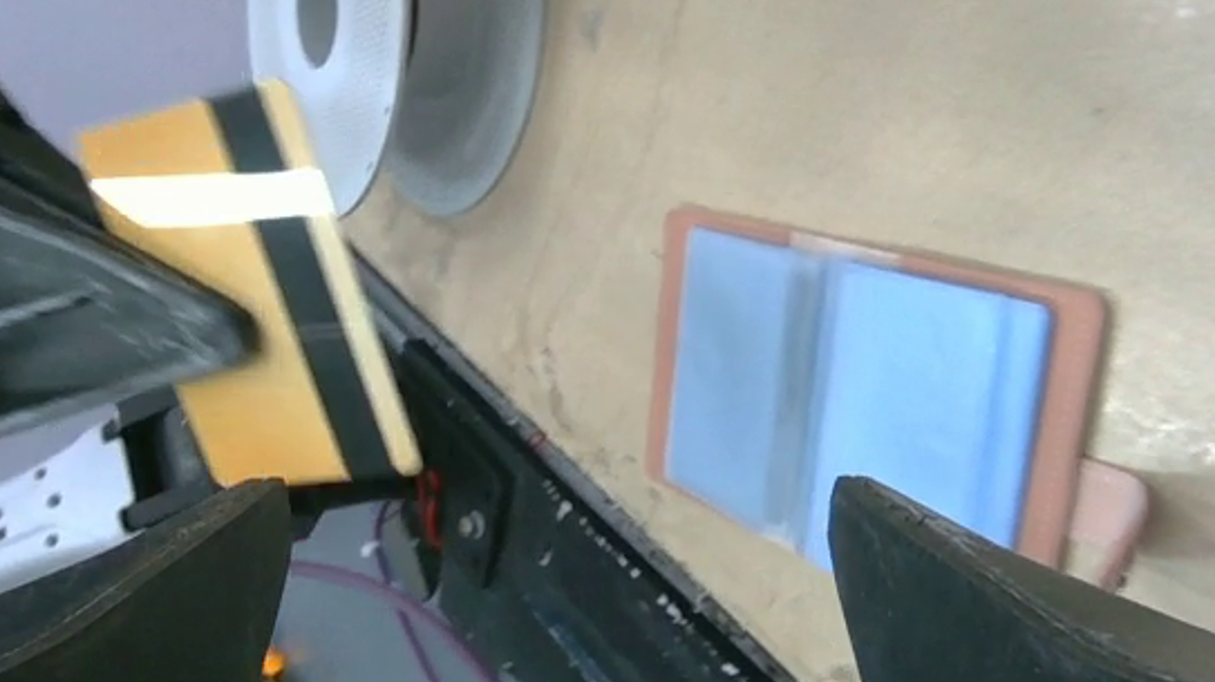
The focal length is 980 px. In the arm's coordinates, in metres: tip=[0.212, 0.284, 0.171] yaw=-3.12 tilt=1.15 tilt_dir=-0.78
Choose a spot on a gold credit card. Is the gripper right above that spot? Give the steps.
Gold credit card: pixel (209, 188)
Spot straight below the gripper: (1106, 408)
Error right in the picture ≈ -0.085 m
Error up in the picture ≈ 0.051 m
Picture right, in the arm's axes = (cos(yaw), sin(yaw)) = (cos(-3.12), sin(-3.12)) = (-1.000, -0.022)
Picture up, in the arm's axes = (-sin(yaw), cos(yaw)) = (0.022, -1.000)
Move = error right × picture right + error up × picture up = -0.085 × (-1.000, -0.022) + 0.051 × (0.022, -1.000) = (0.086, -0.049) m
New position = tip + move = (0.212, 0.284) + (0.086, -0.049) = (0.298, 0.235) m
Length of the move = √(0.086² + (-0.049)²) = 0.099 m
Lined up (within 0.02 m)? 0.099 ≥ 0.02, so no
